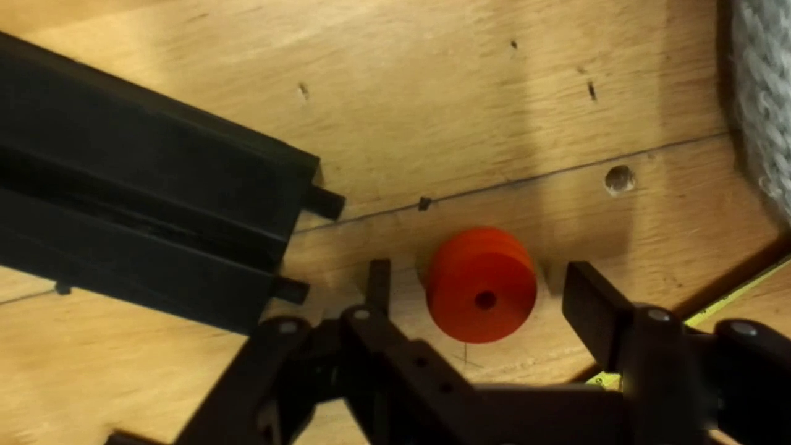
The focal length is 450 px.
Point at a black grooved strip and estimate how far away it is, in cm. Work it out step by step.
Position in the image: (141, 179)
Endpoints: (103, 294), (179, 101)
Apparent size = √((179 - 103)² + (294 - 101)²) = 207 px
True size ≈ 6.7 cm
Depth = focal length × true size / apparent size = 450 × 6.7 / 207 = 14.6 cm
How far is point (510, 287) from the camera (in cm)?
14.9
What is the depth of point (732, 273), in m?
0.176
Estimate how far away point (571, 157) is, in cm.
15.1
